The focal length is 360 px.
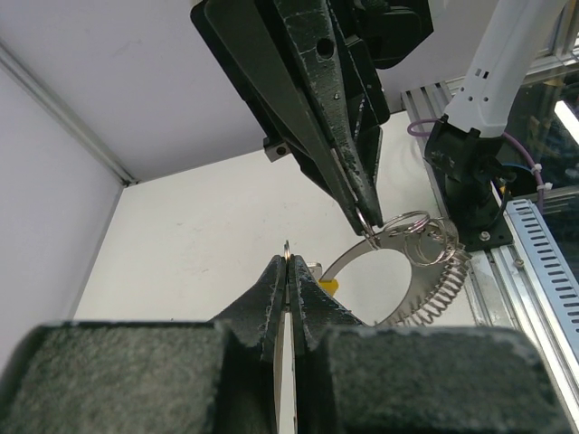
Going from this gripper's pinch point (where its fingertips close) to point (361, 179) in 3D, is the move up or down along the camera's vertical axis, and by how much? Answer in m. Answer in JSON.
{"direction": "up", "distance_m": 0.035}

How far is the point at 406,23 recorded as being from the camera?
0.830 ft

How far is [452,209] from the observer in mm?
536

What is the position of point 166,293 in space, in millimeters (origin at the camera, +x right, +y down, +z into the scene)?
(-226, 133, 647)

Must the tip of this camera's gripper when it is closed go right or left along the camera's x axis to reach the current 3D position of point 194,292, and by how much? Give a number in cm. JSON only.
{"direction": "left", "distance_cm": 16.9}

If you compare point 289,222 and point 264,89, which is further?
point 289,222

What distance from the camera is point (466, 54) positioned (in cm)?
69.3

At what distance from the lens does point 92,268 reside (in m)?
0.764

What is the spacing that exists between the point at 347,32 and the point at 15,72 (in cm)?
79.8

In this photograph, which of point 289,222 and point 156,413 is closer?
point 156,413

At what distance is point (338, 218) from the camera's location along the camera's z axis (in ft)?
2.013

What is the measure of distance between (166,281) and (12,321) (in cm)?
26.5

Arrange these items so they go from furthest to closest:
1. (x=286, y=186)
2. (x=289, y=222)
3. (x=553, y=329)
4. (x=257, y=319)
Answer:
(x=286, y=186) → (x=289, y=222) → (x=553, y=329) → (x=257, y=319)

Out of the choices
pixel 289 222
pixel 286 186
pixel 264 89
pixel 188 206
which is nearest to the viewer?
pixel 264 89

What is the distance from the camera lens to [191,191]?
0.798 meters

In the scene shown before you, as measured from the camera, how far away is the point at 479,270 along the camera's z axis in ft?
1.585

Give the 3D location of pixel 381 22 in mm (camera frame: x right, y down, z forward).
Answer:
(64, -139, 246)

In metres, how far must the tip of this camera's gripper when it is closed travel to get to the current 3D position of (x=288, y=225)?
0.493

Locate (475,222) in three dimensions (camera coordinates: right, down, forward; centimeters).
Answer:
(26.9, 0.3, 51.2)

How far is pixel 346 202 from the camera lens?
6.03 inches

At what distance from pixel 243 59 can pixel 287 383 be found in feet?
0.448

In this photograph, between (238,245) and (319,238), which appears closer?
(319,238)

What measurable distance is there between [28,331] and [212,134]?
0.537m

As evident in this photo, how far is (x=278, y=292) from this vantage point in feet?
0.334

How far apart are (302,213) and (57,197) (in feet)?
1.724

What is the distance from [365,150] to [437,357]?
0.555 feet

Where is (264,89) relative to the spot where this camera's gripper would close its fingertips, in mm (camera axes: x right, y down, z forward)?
(-12, -79, 15)
